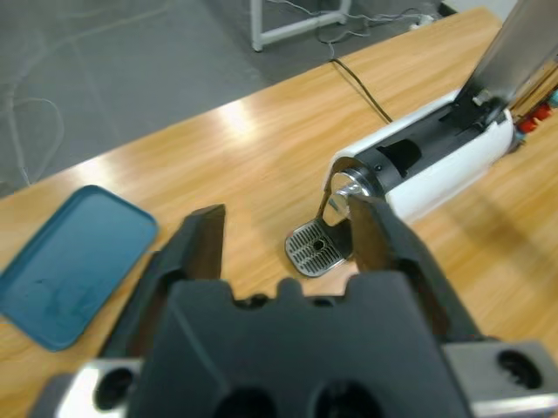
width of the metal drip grate seen at (x=312, y=252), in m? It measures about 0.069 meters.
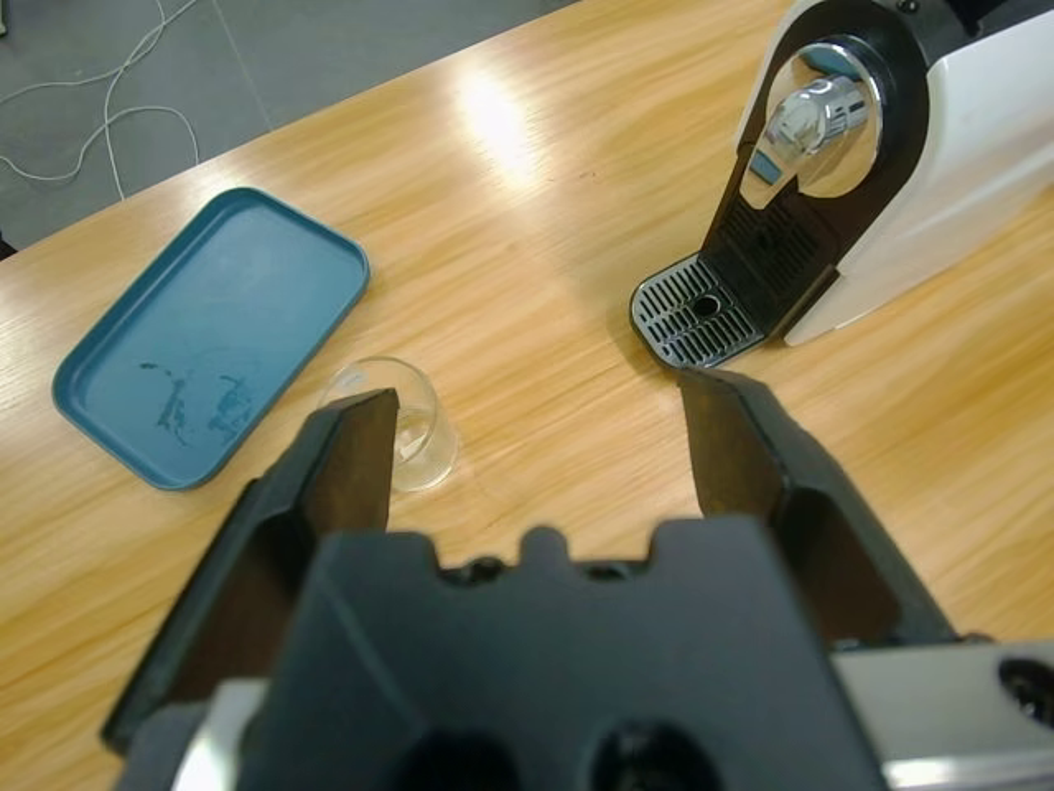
width of the blue tray seen at (x=185, y=363), in m? It measures about 0.241 meters.
